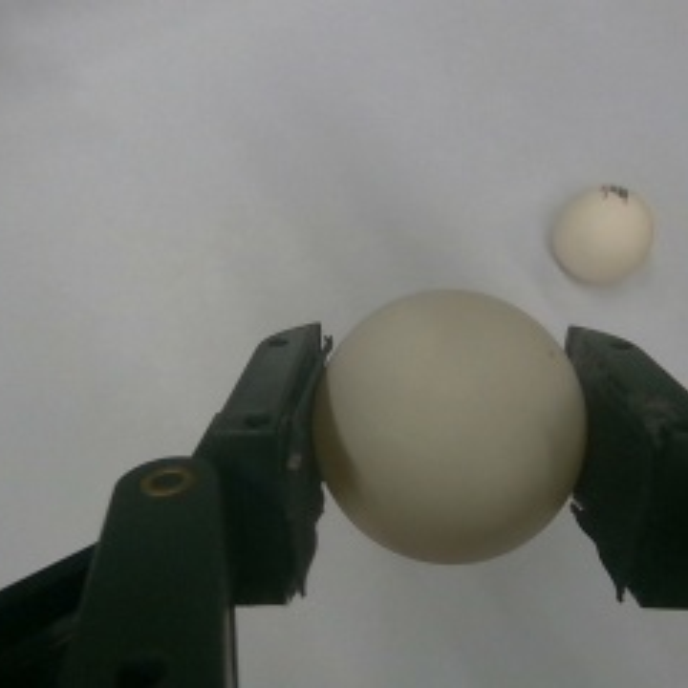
the cream ball width (millimetres) ... 38
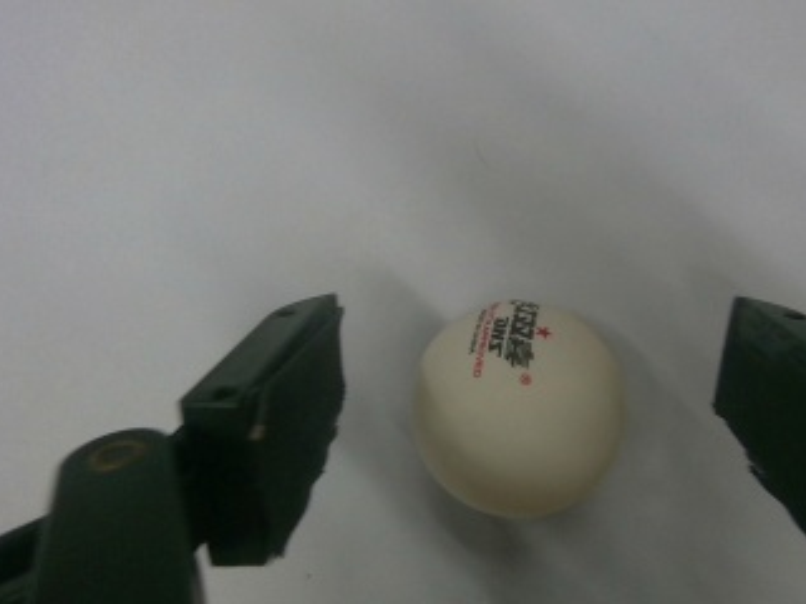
the table tennis ball width (millimetres) ... 36
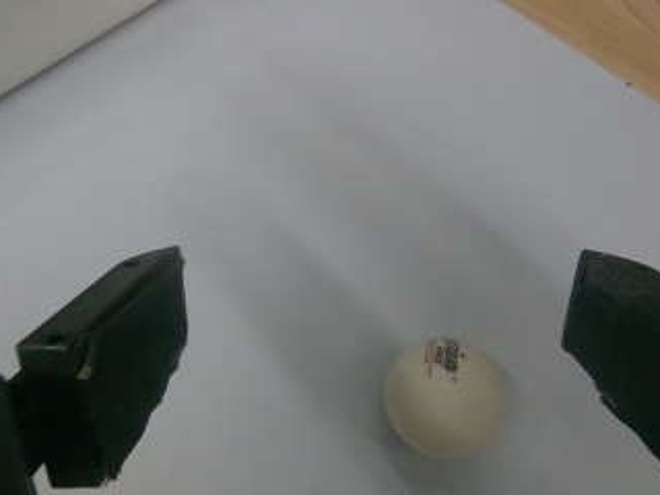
the loose ball width (millimetres) ... 38
